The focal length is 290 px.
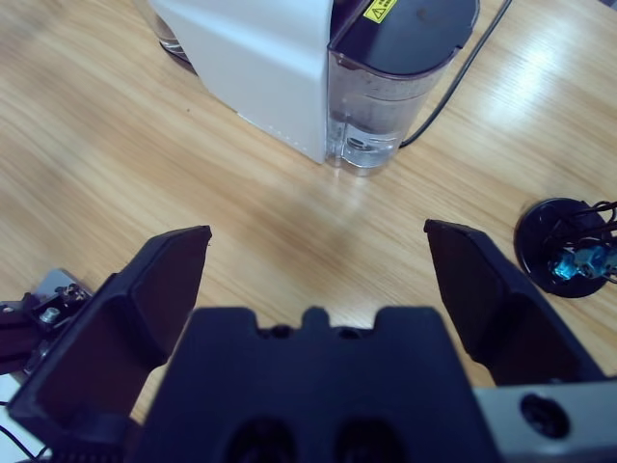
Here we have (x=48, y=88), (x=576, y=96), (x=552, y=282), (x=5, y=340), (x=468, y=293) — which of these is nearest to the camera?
(x=468, y=293)

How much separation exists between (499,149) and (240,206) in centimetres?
31.4

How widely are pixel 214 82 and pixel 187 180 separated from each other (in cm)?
11.5

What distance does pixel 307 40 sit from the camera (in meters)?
0.181

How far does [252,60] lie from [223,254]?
195 mm

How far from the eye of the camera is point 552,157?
335 millimetres

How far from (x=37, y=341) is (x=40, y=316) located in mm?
26

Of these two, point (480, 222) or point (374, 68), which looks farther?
point (480, 222)

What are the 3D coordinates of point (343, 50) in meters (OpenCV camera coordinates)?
(0.017, -0.119, 0.176)

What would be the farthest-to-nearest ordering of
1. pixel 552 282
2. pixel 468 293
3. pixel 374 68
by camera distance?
pixel 552 282
pixel 374 68
pixel 468 293

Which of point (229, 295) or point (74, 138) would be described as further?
point (74, 138)

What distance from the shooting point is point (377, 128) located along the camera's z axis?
233 mm

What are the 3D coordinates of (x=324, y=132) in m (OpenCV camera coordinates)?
(0.008, -0.106, 0.272)

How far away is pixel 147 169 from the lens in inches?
13.67

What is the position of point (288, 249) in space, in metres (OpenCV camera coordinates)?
(-0.031, 0.006, 0.327)

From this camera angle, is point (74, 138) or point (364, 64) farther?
point (74, 138)

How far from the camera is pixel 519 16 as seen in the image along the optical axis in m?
0.366

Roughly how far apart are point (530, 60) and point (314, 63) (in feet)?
1.107

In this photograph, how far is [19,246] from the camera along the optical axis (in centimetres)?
33.6

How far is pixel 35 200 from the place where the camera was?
13.60 inches

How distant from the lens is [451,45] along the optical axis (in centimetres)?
17.5

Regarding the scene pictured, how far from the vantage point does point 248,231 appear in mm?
332

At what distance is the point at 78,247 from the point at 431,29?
1.341 feet
